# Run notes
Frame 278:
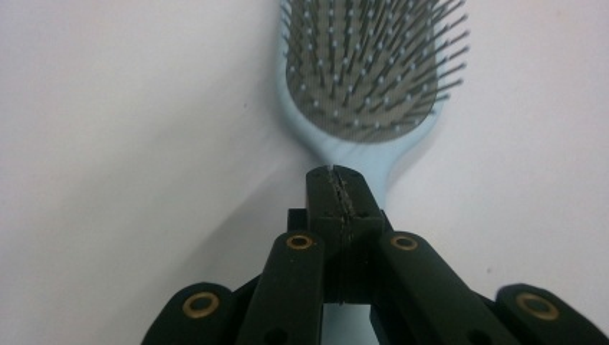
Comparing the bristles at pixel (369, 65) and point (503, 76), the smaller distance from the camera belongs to the bristles at pixel (369, 65).
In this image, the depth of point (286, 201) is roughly 0.134 m.
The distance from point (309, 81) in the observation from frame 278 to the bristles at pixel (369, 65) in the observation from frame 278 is 0.023 m.
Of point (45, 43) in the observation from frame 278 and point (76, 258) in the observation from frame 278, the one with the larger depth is point (45, 43) in the observation from frame 278.
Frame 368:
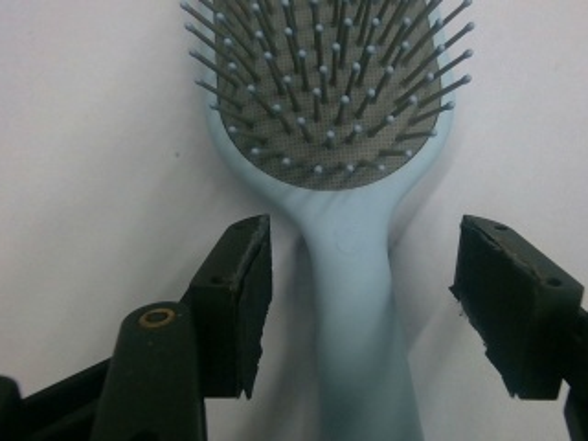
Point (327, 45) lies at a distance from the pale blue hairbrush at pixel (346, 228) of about 0.041 m.
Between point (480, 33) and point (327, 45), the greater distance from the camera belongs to point (480, 33).
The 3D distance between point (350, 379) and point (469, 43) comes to 0.114 m.
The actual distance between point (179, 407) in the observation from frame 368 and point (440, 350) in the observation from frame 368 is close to 0.087 m.
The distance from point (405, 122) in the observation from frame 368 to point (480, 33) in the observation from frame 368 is 0.068 m.
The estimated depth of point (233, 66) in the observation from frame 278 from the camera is 0.148 m.
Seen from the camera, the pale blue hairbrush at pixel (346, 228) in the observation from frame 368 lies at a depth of 0.090 m.
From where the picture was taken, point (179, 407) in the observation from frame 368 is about 0.050 m away.
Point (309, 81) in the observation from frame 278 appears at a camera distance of 0.117 m.
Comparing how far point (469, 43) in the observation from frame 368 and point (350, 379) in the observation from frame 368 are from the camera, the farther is point (469, 43) in the observation from frame 368.
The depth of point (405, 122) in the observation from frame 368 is 0.089 m.
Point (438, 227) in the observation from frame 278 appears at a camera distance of 0.132 m.
